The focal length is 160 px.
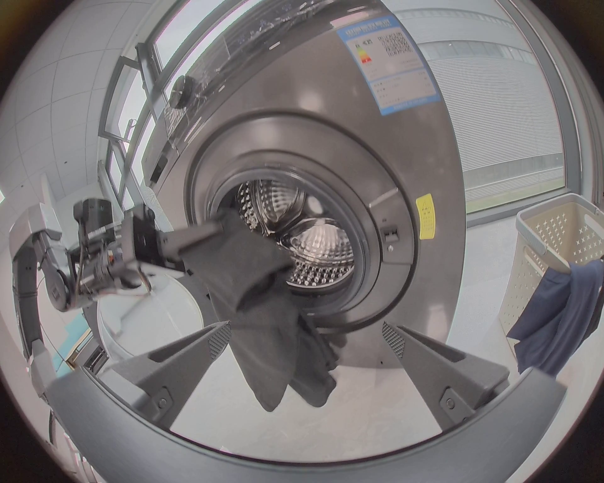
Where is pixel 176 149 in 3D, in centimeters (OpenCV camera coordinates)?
(-23.4, -17.2, 23.0)

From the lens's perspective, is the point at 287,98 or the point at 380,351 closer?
the point at 287,98

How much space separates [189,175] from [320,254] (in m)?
0.463

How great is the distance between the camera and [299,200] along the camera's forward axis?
529mm

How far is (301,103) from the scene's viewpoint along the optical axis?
14.5cm

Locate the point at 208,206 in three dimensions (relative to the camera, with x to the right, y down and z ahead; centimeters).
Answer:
(-18.0, -6.6, 28.3)

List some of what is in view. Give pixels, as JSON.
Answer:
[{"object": "basket", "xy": [554, 235]}, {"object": "garment", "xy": [257, 301]}]

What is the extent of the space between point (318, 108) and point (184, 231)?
0.650 ft

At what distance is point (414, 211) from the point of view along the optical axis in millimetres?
164

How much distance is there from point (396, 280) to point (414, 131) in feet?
0.655

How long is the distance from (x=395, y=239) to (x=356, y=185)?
0.085m

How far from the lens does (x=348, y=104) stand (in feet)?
0.434

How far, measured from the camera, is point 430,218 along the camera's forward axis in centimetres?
16.0

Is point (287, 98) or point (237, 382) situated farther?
point (237, 382)

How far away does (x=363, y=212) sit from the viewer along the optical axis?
19.7 cm

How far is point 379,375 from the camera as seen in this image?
383 mm

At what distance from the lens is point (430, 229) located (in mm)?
165

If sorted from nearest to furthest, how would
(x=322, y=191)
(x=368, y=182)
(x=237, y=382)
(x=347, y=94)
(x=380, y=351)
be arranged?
(x=347, y=94), (x=368, y=182), (x=322, y=191), (x=380, y=351), (x=237, y=382)
